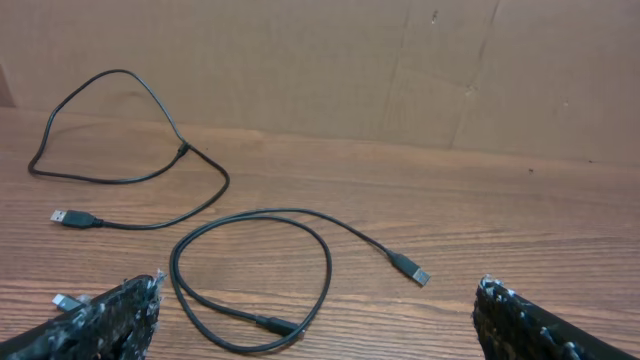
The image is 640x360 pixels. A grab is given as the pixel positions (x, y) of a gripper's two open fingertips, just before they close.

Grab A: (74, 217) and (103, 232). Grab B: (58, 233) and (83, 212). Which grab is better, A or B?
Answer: B

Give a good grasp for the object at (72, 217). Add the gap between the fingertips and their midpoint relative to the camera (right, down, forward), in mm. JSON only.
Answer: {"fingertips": [[63, 239], [95, 210]], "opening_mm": 50, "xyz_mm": [-257, 46, 343]}

